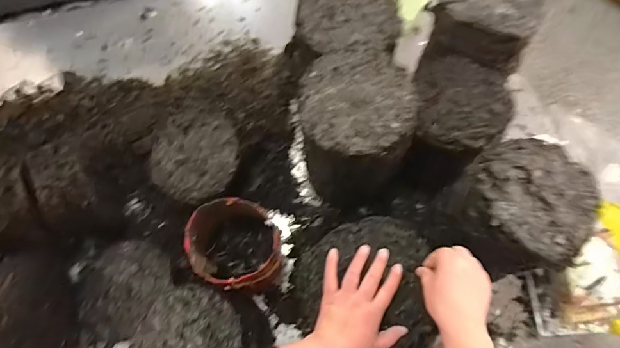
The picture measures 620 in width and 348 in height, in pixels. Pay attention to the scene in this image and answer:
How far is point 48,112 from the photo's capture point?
3.158 ft

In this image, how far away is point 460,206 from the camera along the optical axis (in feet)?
2.07

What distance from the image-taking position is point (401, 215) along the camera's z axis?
35.19 inches

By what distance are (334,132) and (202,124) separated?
35.6 centimetres

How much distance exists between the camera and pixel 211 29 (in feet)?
3.55

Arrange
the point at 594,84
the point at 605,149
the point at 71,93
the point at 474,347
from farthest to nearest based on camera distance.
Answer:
the point at 594,84, the point at 605,149, the point at 71,93, the point at 474,347

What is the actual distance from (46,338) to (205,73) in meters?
0.68

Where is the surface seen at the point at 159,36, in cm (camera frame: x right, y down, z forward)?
(-41.0, -37.7, 107.1)

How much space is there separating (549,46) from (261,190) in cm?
162.3

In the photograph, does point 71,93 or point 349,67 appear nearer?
point 349,67

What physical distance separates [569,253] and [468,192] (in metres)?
0.16

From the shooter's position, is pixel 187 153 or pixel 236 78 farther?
pixel 236 78

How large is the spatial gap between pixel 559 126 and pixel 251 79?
1.32m

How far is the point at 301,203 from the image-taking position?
0.91 meters

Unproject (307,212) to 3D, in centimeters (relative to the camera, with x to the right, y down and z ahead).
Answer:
(-0.5, 9.2, 90.1)

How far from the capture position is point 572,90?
172.7 cm

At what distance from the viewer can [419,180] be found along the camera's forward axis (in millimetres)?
898

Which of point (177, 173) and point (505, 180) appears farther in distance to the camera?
point (177, 173)

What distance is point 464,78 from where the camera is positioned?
74.9cm

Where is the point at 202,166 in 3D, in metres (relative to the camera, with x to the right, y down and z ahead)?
(-0.231, -0.015, 0.828)

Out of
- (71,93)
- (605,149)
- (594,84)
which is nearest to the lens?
(71,93)

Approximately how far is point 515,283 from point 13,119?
48.96 inches

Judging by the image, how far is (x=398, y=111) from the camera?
2.053 ft
